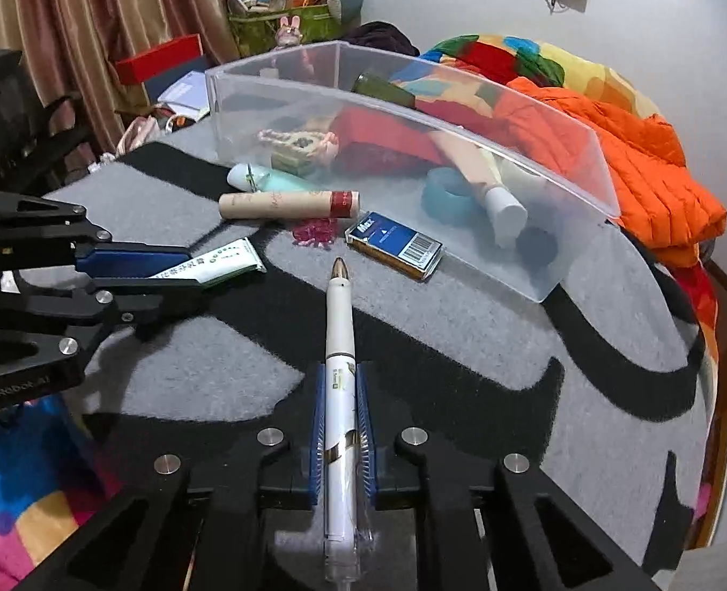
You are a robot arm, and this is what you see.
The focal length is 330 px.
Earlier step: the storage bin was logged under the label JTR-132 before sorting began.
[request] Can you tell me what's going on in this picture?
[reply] Black robot grippers are at work over a grey and black patterned cloth, one of them around a pen, with a clear plastic bin and several small items nearby.
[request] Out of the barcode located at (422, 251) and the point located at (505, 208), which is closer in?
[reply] point located at (505, 208)
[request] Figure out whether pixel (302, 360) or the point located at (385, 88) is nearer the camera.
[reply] pixel (302, 360)
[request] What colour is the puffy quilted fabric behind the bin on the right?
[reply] It is bright orange.
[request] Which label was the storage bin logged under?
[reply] JTR-132
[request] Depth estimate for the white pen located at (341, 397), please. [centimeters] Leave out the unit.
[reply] 10.9
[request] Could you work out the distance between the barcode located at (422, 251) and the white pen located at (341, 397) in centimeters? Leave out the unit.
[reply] 9.5
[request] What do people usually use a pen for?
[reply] A pen is normally used for writing or drawing.
